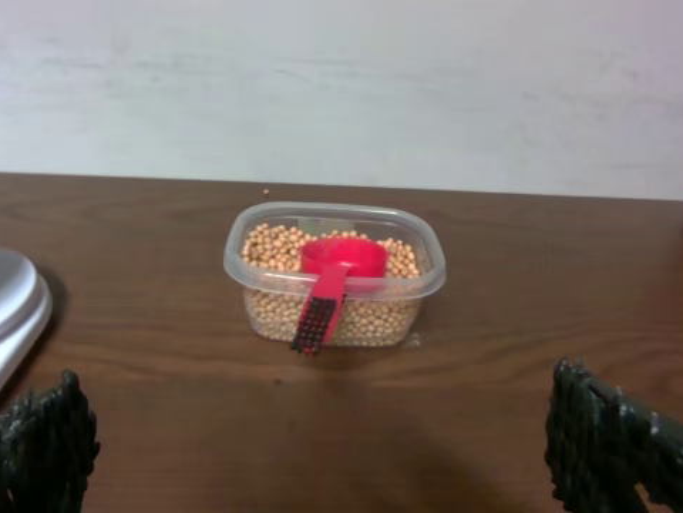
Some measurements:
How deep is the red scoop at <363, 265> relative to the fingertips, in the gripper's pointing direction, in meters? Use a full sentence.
The forward offset of the red scoop at <363, 265> from the gripper's fingertips along the approach axis is 0.234 m.

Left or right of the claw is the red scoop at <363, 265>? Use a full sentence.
Measured against the claw, the red scoop at <363, 265> lies right.

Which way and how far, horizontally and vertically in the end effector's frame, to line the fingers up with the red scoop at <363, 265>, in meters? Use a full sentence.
In gripper coordinates, pointing the fingers straight at the red scoop at <363, 265> calls for a shift of 0.037 m to the right and 0.077 m down.

